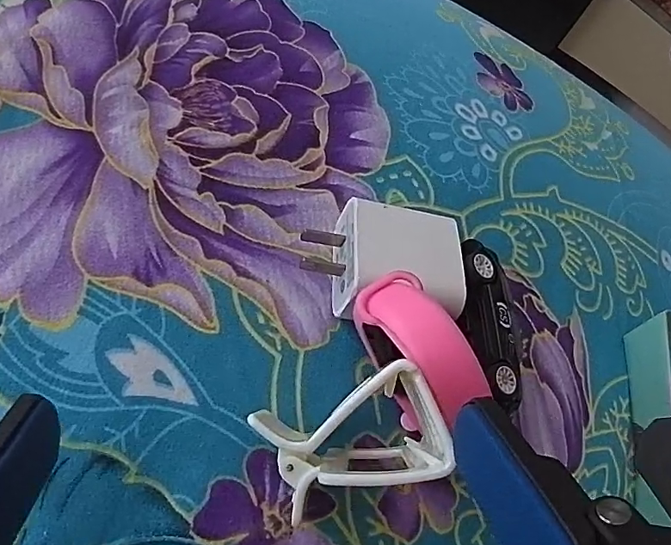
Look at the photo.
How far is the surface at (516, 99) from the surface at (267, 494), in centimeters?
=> Around 26.7 cm
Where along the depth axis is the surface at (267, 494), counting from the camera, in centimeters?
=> Around 14.8 cm
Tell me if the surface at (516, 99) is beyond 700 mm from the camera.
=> No
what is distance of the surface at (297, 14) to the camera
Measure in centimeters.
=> Around 26.5 cm
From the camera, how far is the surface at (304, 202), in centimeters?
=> Around 20.9 cm
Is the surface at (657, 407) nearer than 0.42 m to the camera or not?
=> Yes
